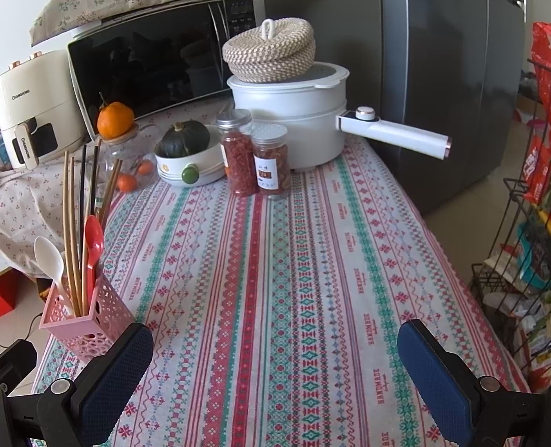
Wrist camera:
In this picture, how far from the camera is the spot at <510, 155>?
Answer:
50.1 in.
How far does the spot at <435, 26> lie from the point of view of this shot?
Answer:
18.3 in.
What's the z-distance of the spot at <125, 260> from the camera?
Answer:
16.3 in.
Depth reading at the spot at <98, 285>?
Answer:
9.8 in.
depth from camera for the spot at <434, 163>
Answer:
29.1 in.
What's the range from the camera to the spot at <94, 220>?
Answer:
9.2 in.
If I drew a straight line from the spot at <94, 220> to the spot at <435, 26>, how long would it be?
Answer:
29.3 in.
